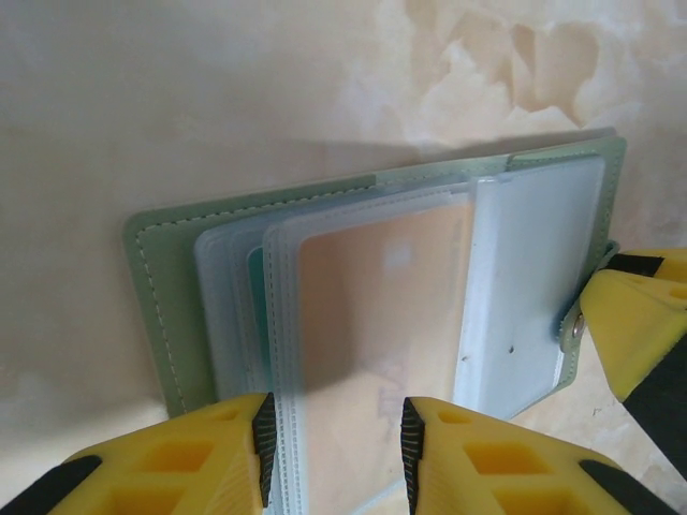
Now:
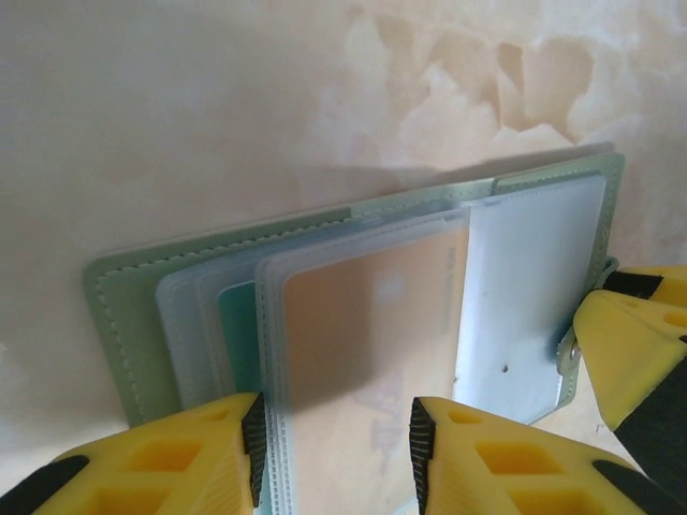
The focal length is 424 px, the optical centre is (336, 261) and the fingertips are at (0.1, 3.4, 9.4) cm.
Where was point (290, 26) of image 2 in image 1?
out of view
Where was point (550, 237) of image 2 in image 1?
[556, 216]
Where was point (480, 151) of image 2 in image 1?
[494, 129]
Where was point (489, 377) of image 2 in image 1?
[497, 358]
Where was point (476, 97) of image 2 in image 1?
[492, 76]
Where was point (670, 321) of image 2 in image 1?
[676, 295]
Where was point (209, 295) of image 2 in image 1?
[241, 253]
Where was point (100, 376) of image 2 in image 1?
[136, 333]
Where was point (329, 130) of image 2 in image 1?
[356, 100]
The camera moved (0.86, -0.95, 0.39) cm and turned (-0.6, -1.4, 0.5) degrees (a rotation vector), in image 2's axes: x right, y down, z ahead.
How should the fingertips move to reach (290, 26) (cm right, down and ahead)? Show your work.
In image 1: out of view, so can't triangulate
Depth by eye: about 8.3 cm
Right of the camera = (x - centre x) * depth / focal length = (290 - 336) * 8.3 / 424 = -0.9 cm
Down from the camera = (y - centre y) * depth / focal length = (26 - 261) * 8.3 / 424 = -4.6 cm
Offset = (right, down, depth) - fingertips = (-0.9, -4.6, 8.3) - (0.1, 3.4, 9.4) = (-1.0, -8.0, -1.1) cm
Would closing now pinch that exact spot? no
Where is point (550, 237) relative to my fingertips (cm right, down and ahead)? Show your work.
In image 1: (556, 216)
Lens distortion: small
Without the rotation = (556, 216) rotated by (0.6, 1.4, -0.5) degrees = (569, 209)
Disparity in y = 209 - 237 = -28 px
Pixels from centre = 209 - 261 = -52 px
Depth = (focal length * move down - pixels from centre * move ahead) / disparity = (424 * (-0.95) - (-52) * 0.39) / (-28) = (-402.8 - (-20.28)) / (-28) = -382.52 / (-28) = 13.7 cm
Right of the camera = (x - centre x) * depth / focal length = (550 - 336) * 13.7 / 424 = 6.9 cm
Down from the camera = (y - centre y) * depth / focal length = (237 - 261) * 13.7 / 424 = -0.8 cm
Offset = (right, down, depth) - fingertips = (6.9, -0.8, 13.7) - (0.1, 3.4, 9.4) = (6.8, -4.2, 4.3) cm
Would closing now pinch that exact spot? no
